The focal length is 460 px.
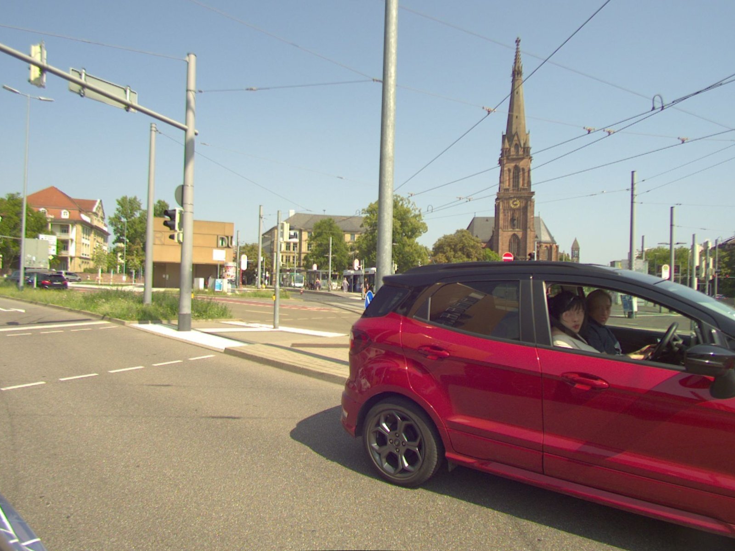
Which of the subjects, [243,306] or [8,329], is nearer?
[8,329]

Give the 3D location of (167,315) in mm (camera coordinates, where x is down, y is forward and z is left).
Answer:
(1260, 14643, 6459)

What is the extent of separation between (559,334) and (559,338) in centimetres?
8

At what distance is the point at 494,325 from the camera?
3.37m

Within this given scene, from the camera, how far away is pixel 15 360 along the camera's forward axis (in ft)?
25.8

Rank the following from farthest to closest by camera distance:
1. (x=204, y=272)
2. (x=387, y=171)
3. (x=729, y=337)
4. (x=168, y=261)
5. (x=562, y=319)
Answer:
(x=204, y=272), (x=168, y=261), (x=387, y=171), (x=562, y=319), (x=729, y=337)

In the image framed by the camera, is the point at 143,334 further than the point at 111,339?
Yes

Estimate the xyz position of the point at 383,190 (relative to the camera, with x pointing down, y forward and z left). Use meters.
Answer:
(-1.20, 6.69, -0.23)

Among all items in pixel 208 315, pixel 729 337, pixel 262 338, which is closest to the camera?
pixel 729 337

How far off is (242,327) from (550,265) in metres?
12.4

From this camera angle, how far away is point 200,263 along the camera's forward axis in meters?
50.8

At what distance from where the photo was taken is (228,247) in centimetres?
5203

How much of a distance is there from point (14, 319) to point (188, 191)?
310 inches

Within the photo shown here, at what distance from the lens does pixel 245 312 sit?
21399 mm

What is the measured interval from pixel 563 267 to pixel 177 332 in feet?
35.2

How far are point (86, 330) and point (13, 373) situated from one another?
573 centimetres

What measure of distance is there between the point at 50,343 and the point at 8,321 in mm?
5920

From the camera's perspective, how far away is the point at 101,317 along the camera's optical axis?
1460 centimetres

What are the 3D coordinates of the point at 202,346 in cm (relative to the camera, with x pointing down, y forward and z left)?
(144, 949, 344)

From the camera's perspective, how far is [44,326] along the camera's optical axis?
12894mm

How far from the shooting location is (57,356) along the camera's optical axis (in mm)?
8390

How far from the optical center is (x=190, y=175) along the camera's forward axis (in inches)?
475

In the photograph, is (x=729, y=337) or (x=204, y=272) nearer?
(x=729, y=337)
